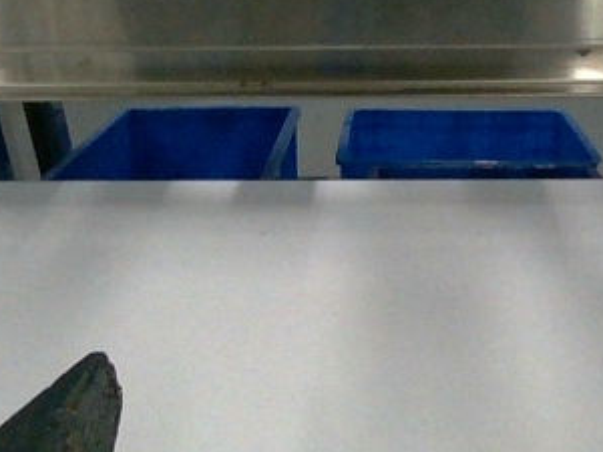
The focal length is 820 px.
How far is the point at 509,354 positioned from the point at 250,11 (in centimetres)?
24.9

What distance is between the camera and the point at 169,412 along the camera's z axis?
39.8cm

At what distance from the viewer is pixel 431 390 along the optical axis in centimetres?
39.9

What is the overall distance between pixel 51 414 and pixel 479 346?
0.36 meters

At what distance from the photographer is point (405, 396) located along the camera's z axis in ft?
1.30

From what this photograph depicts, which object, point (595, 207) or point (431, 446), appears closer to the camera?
point (431, 446)

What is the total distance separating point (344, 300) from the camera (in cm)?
46.7

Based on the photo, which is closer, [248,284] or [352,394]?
[352,394]

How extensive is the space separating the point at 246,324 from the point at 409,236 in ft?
0.42

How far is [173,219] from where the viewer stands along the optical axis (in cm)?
55.1

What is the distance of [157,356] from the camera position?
1.429 feet

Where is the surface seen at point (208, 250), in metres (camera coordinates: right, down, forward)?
(-0.057, 0.015, 0.519)

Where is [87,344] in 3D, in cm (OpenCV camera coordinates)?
(-11.1, 6.2, 44.8)

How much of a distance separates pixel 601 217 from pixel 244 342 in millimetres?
252

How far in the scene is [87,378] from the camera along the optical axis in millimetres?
94

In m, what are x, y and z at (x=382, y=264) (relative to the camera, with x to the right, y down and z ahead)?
(0.050, 0.023, 0.495)

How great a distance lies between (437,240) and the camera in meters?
0.51

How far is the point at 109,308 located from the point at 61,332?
29 millimetres

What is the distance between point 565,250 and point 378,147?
1.04 m

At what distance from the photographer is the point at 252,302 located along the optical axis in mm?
470

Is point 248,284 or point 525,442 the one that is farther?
point 248,284
